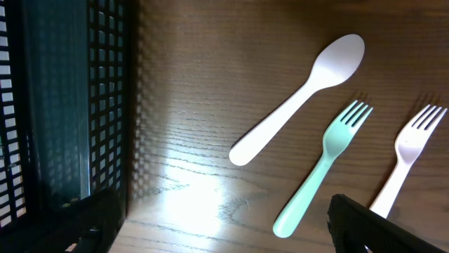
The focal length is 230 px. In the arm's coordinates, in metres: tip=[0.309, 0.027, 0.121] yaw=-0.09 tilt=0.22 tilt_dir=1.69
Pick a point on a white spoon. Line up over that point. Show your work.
White spoon: pixel (337, 62)
Where the gripper would land: (229, 131)
Offset right in the picture ≈ 0.095 m
Offset up in the picture ≈ 0.066 m
Picture right, in the arm's axes = (cos(yaw), sin(yaw)) = (cos(-0.09), sin(-0.09)) = (0.996, -0.090)
Picture up, in the arm's axes = (-sin(yaw), cos(yaw)) = (0.090, 0.996)
Move = offset right * picture right + offset up * picture up = 0.095 * (0.996, -0.090) + 0.066 * (0.090, 0.996) = (0.101, 0.057) m
Target = tip + move = (0.309, 0.027) + (0.101, 0.057) = (0.410, 0.084) m
Length of the move = sqrt(0.101^2 + 0.057^2) = 0.116 m
Lined up already (within 0.02 m)? 0.116 >= 0.02, so no
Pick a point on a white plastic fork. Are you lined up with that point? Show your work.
White plastic fork: pixel (417, 131)
Where the gripper would land: (229, 131)
Offset right in the picture ≈ 0.174 m
Offset up in the picture ≈ 0.005 m
Picture right, in the arm's axes = (cos(yaw), sin(yaw)) = (cos(-0.09), sin(-0.09)) = (0.996, -0.090)
Picture up, in the arm's axes = (-sin(yaw), cos(yaw)) = (0.090, 0.996)
Move = offset right * picture right + offset up * picture up = 0.174 * (0.996, -0.090) + 0.005 * (0.090, 0.996) = (0.174, -0.011) m
Target = tip + move = (0.309, 0.027) + (0.174, -0.011) = (0.483, 0.016) m
Length of the move = sqrt(0.174^2 + (-0.011)^2) = 0.174 m
Lined up (within 0.02 m)? 0.174 >= 0.02, so no
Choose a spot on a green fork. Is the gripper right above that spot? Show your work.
Green fork: pixel (345, 126)
Where the gripper would land: (229, 131)
Offset right in the picture ≈ 0.109 m
Offset up in the picture ≈ 0.008 m
Picture right, in the arm's axes = (cos(yaw), sin(yaw)) = (cos(-0.09), sin(-0.09)) = (0.996, -0.090)
Picture up, in the arm's axes = (-sin(yaw), cos(yaw)) = (0.090, 0.996)
Move = offset right * picture right + offset up * picture up = 0.109 * (0.996, -0.090) + 0.008 * (0.090, 0.996) = (0.109, -0.002) m
Target = tip + move = (0.309, 0.027) + (0.109, -0.002) = (0.418, 0.025) m
Length of the move = sqrt(0.109^2 + (-0.002)^2) = 0.109 m
Lined up (within 0.02 m)? 0.109 >= 0.02, so no
